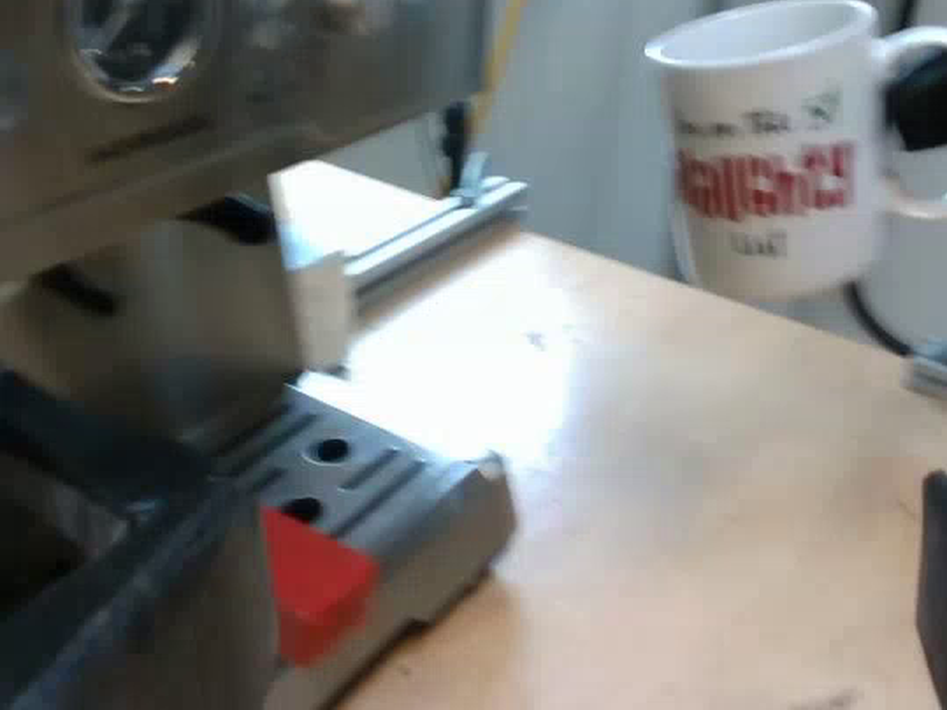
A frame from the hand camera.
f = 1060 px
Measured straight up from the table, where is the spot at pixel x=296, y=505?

Approx. 5.7 cm

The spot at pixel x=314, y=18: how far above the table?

Approx. 27.2 cm

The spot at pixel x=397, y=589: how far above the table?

Approx. 4.5 cm

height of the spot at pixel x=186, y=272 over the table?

Approx. 13.8 cm

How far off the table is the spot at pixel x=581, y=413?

Approx. 0.0 cm

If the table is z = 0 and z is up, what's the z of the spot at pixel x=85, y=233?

Approx. 23.6 cm

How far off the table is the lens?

Approx. 35.9 cm

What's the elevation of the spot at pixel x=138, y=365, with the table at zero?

Approx. 10.9 cm

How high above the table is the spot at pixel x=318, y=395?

Approx. 5.7 cm

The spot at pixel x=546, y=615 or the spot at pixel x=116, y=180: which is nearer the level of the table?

The spot at pixel x=546, y=615

